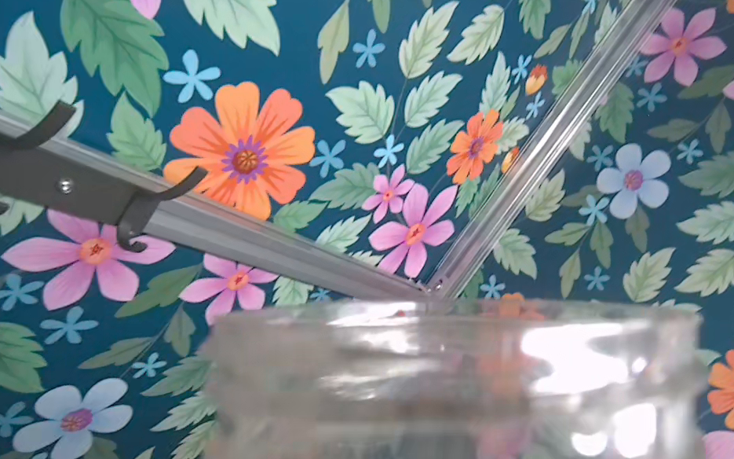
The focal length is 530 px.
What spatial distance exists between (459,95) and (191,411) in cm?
40.6

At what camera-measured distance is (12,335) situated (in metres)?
0.424

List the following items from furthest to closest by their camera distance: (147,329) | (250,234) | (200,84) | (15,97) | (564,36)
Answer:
(564,36)
(147,329)
(250,234)
(200,84)
(15,97)

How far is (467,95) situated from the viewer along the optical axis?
1.788 ft

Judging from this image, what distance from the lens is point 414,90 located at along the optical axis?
0.500m

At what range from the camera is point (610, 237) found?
0.603 meters

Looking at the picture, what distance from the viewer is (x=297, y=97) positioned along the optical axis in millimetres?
439

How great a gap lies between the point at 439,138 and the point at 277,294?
220 millimetres

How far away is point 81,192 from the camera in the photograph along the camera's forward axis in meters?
0.352

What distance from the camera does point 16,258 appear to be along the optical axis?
39.7cm

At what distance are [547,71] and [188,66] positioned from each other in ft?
1.294

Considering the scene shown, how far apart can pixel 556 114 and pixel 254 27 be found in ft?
1.323

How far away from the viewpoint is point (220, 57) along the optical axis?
1.289 feet

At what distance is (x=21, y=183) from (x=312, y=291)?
28.8 centimetres

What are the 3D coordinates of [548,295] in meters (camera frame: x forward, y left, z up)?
(0.629, -0.227, -0.077)

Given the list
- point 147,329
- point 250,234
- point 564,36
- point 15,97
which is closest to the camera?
point 15,97

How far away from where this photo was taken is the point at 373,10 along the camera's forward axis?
0.435 meters

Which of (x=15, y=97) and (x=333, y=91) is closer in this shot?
(x=15, y=97)

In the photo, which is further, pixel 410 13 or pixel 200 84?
pixel 410 13

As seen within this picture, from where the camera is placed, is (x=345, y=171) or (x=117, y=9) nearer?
(x=117, y=9)

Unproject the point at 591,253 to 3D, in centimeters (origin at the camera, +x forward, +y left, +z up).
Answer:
(61.2, -27.6, -2.7)

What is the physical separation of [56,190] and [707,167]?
0.606m

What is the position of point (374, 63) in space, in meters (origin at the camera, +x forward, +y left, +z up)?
(0.461, -0.011, 0.124)
